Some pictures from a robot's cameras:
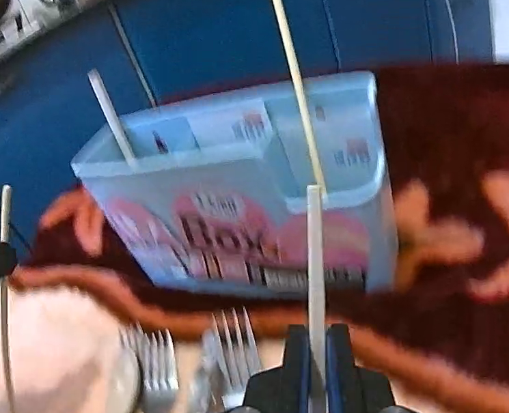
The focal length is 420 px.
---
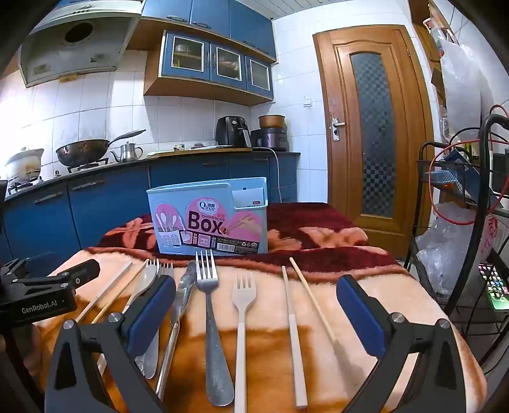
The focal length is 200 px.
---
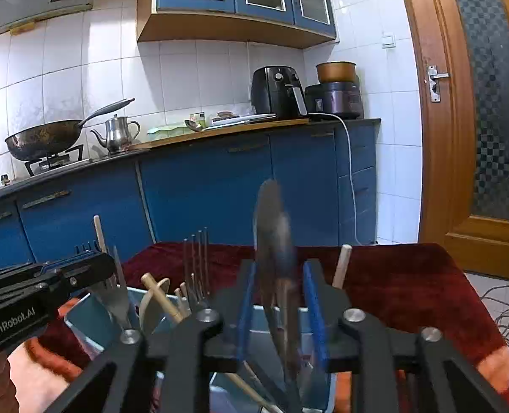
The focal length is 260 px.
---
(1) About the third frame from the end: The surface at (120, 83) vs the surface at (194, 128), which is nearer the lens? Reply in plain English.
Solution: the surface at (194, 128)
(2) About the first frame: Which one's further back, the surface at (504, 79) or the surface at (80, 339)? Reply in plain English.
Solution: The more distant is the surface at (504, 79).
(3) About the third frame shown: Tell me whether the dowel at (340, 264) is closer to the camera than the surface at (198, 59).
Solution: Yes
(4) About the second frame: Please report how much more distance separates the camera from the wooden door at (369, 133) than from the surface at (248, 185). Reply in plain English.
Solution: By about 0.803 meters.
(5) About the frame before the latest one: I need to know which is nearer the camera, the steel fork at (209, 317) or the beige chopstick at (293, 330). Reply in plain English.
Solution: The beige chopstick is in front.
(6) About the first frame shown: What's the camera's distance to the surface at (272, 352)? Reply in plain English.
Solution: Around 0.228 meters.
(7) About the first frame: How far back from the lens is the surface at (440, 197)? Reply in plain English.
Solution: It's 0.276 meters away.
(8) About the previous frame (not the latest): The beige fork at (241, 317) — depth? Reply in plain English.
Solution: Around 0.157 meters.
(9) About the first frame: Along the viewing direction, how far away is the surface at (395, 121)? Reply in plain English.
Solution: 0.366 meters or so.
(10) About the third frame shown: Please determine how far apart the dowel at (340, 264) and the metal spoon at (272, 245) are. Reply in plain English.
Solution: I'd say 0.037 meters.
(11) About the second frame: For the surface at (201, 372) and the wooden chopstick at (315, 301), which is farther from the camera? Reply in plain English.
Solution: The wooden chopstick at (315, 301) is further.
